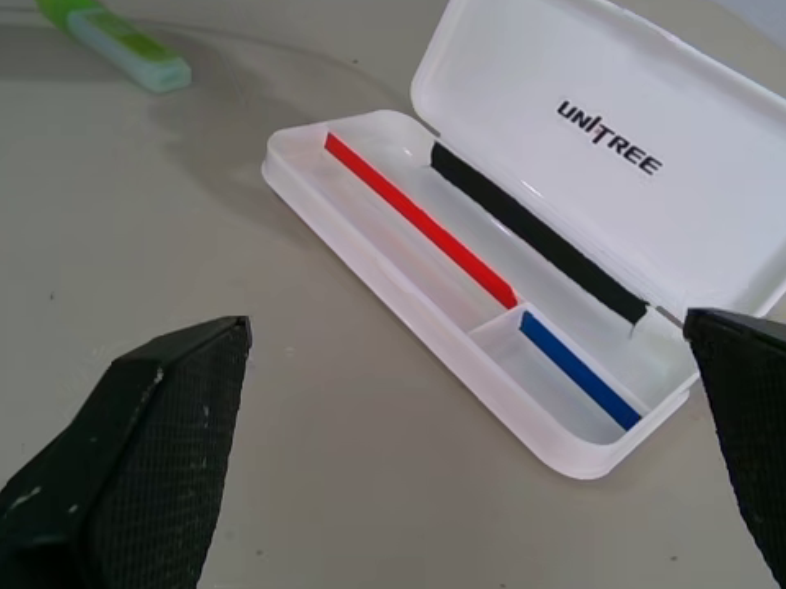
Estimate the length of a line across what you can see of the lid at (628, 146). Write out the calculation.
True size: about 9.4 cm
Endpoints: (574, 242), (687, 46)
Apparent size = sqrt((687 - 574)^2 + (242 - 46)^2) = 226 px
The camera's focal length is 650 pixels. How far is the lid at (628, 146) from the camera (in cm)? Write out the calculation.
Depth = focal length * true size / apparent size = 650 * 9.4 / 226 = 27.0 cm
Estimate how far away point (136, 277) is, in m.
0.239
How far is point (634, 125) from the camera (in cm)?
28.0
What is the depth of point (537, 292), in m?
0.289
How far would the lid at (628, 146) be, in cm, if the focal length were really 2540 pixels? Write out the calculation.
Depth = focal length * true size / apparent size = 2540 * 9.4 / 226 = 105.6 cm
